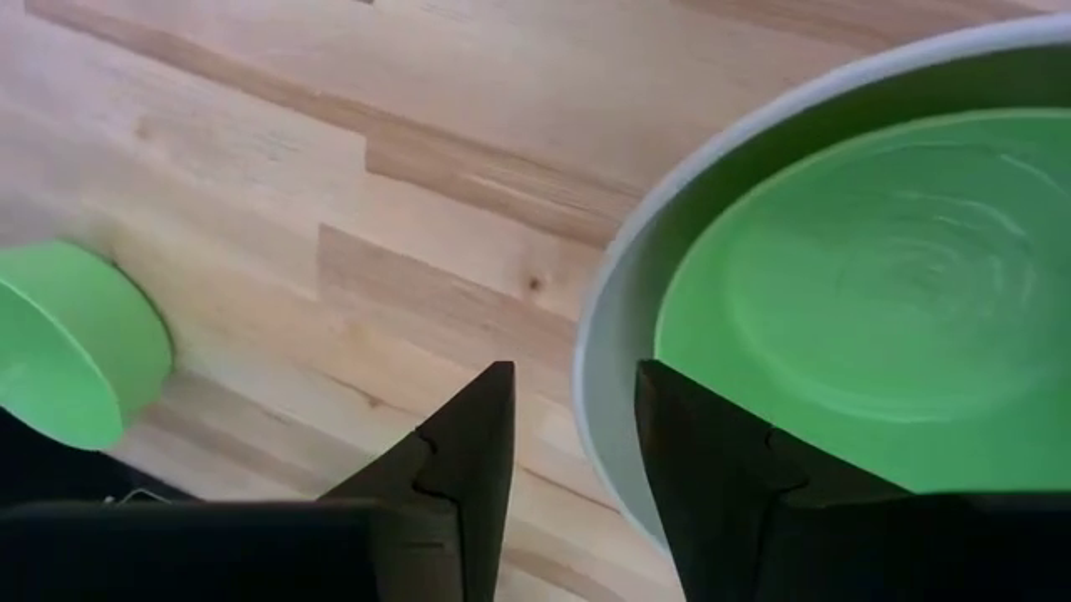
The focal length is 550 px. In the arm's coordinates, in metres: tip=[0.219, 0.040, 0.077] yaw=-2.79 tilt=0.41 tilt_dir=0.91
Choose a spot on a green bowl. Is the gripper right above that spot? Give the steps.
Green bowl: at (871, 286)
Where the gripper would land: (605, 344)
Error right in the image ≈ 0.066 m
Error up in the image ≈ -0.010 m, after correcting for the viewing angle (in raw pixels, the point is above the landing spot)
Image right, in the arm's axes = (cos(yaw), sin(yaw)) = (cos(-2.79), sin(-2.79)) = (-0.939, -0.344)
Image up, in the arm's axes = (-sin(yaw), cos(yaw)) = (0.344, -0.939)
Move = error right * image right + error up * image up = 0.066 * (-0.939, -0.344) + (-0.010) * (0.344, -0.939) = (-0.065, -0.013) m
New position = tip + move = (0.219, 0.040) + (-0.065, -0.013) = (0.154, 0.027) m
Distance to move = sqrt((-0.065)^2 + (-0.013)^2) = 0.066 m
Lined up (within 0.02 m)? 0.066 >= 0.02, so no
